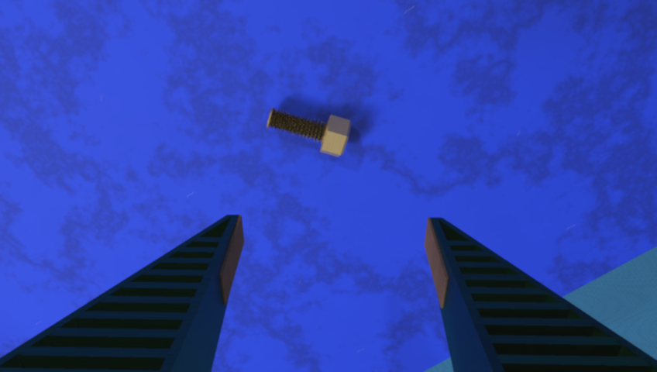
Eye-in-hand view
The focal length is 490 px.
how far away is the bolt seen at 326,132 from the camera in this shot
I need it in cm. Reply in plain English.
The z-distance from the camera to the bolt seen at 326,132 is 24.9 centimetres.
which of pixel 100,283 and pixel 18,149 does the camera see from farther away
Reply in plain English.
In this photo, of pixel 100,283 and pixel 18,149, the more distant one is pixel 100,283.
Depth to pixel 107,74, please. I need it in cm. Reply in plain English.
Pixel 107,74 lies at roughly 25.4 centimetres from the camera.
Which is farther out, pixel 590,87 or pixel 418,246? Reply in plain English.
Seen from the camera, of pixel 590,87 and pixel 418,246 the further one is pixel 418,246.
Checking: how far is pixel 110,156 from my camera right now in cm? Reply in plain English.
Along the camera's viewing axis, pixel 110,156 is 27.6 centimetres out.
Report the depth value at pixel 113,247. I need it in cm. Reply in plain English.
By my estimate, pixel 113,247 is 30.5 centimetres from the camera.
